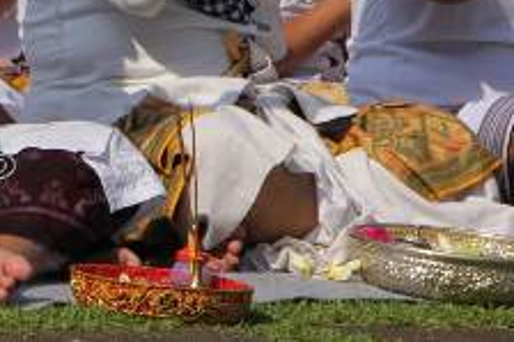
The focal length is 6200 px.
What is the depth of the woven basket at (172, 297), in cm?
1284.6
